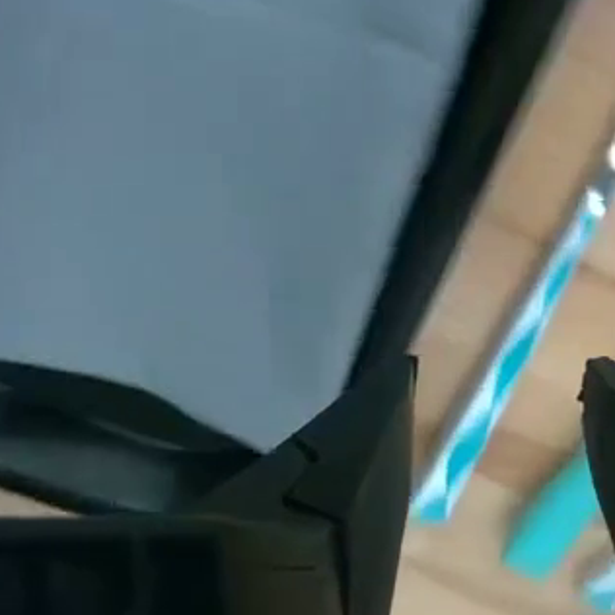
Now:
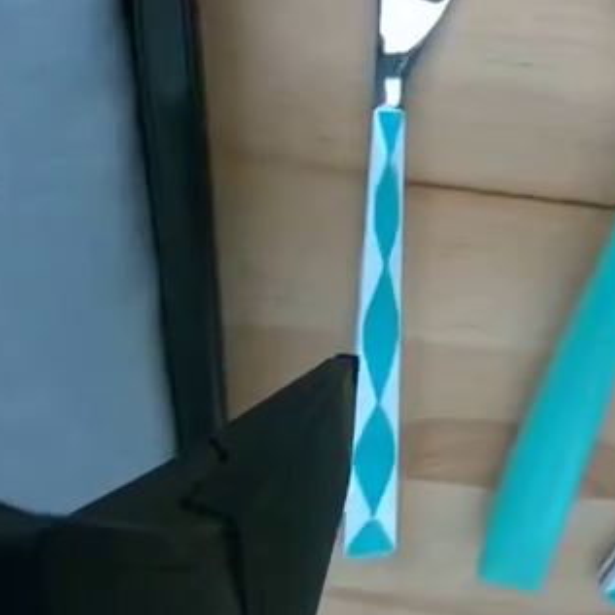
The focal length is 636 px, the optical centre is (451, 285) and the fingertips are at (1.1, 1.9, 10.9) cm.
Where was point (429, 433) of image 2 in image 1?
[505, 441]
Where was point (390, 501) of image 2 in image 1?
[459, 484]
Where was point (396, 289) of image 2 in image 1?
[538, 334]
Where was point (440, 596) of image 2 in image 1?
[467, 569]
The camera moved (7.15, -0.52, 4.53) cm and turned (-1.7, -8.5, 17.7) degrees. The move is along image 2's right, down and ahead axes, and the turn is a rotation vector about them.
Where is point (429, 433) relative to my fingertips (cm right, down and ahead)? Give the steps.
Same point in image 1: (505, 441)
Lens distortion: small
Without the rotation = (505, 441) rotated by (1.7, 8.5, -17.7) degrees = (643, 387)
Disparity in x = 643 - 429 = 214 px
Pixels from centre = 643 - 451 = 192 px
Depth = (focal length * move right - pixels from centre * move ahead) / disparity = (636 * 7.15 - 192 * 4.53) / 214 = (4547.4 - 869.76) / 214 = 3677.64 / 214 = 17.2 cm
Right of the camera = (x - centre x) * depth / focal length = (429 - 451) * 17.2 / 636 = -0.6 cm
Down from the camera = (y - centre y) * depth / focal length = (433 - 285) * 17.2 / 636 = 4.0 cm
From the fingertips = (right, down, depth) - fingertips = (-0.6, 4.0, 17.2) - (1.1, 1.9, 10.9) = (-1.7, 2.1, 6.3) cm
If I closed now, would that point be between the fingertips? no
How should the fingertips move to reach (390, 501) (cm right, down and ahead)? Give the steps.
Same point in image 1: (459, 484)
Lens distortion: small
Without the rotation = (459, 484) rotated by (1.7, 8.5, -17.7) degrees = (611, 441)
Disparity in x = 611 - 390 = 221 px
Pixels from centre = 611 - 451 = 160 px
Depth = (focal length * move right - pixels from centre * move ahead) / disparity = (636 * 7.15 - 160 * 4.53) / 221 = (4547.4 - 724.8) / 221 = 3822.6 / 221 = 17.3 cm
Right of the camera = (x - centre x) * depth / focal length = (390 - 451) * 17.3 / 636 = -1.7 cm
Down from the camera = (y - centre y) * depth / focal length = (501 - 285) * 17.3 / 636 = 5.9 cm
From the fingertips = (right, down, depth) - fingertips = (-1.7, 5.9, 17.3) - (1.1, 1.9, 10.9) = (-2.8, 4.0, 6.4) cm
If I closed now, would that point be between the fingertips? no
